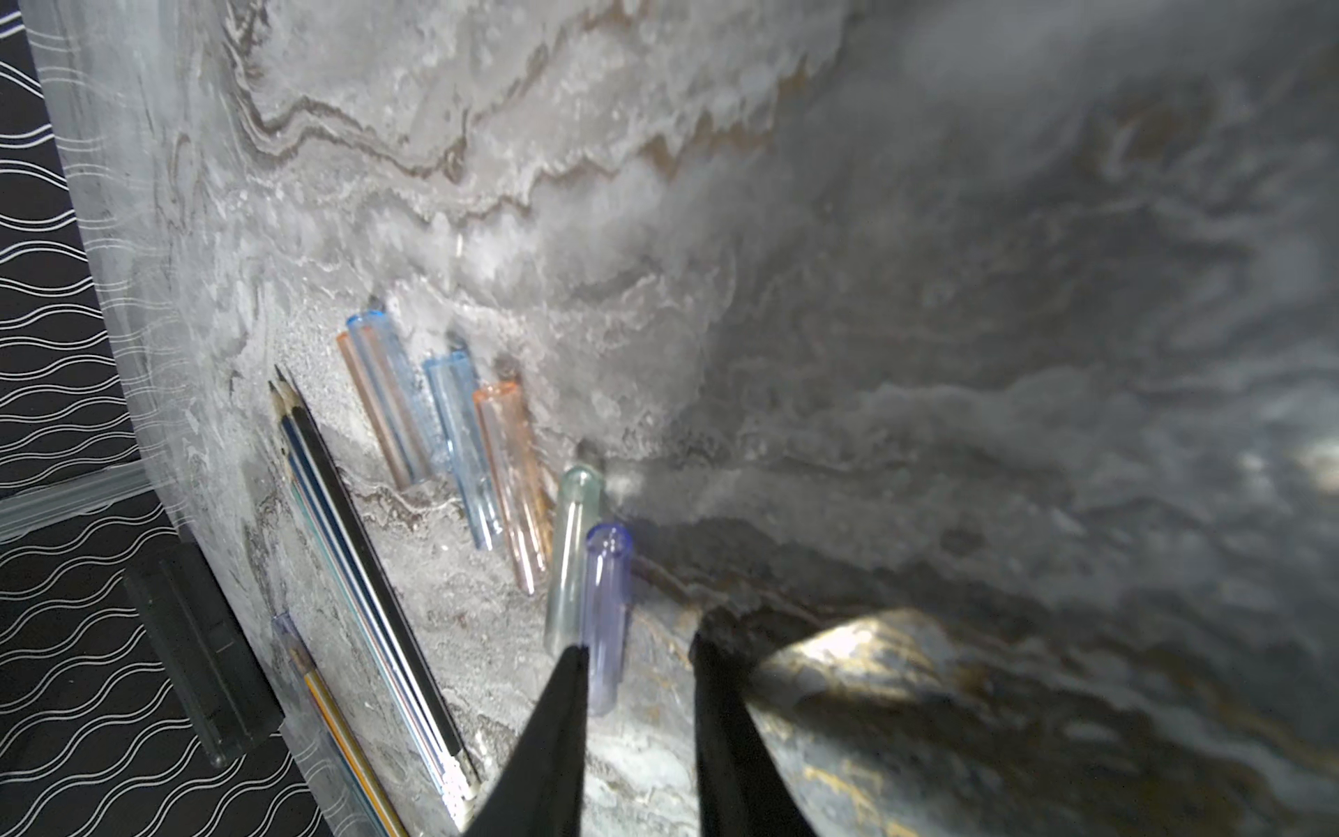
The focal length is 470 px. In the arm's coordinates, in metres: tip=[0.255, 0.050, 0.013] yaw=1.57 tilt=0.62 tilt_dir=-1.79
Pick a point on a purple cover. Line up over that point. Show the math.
Purple cover: at (607, 616)
Going straight down, the gripper lands at: (673, 649)
Offset right in the picture ≈ -0.017 m
Offset up in the picture ≈ 0.001 m
Picture right, in the arm's axes = (cos(yaw), sin(yaw)) = (cos(1.57), sin(1.57)) = (0.001, 1.000)
Picture up, in the arm's axes = (-sin(yaw), cos(yaw)) = (-1.000, 0.001)
Move = offset right × picture right + offset up × picture up = -0.017 × (0.001, 1.000) + 0.001 × (-1.000, 0.001) = (-0.001, -0.017) m
Target = tip + move = (0.255, 0.050) + (-0.001, -0.017) = (0.254, 0.033) m
Length of the move = √((-0.001)² + (-0.017)²) = 0.017 m
Lined up to begin with (within 0.02 m)? 0.017 < 0.02, so yes
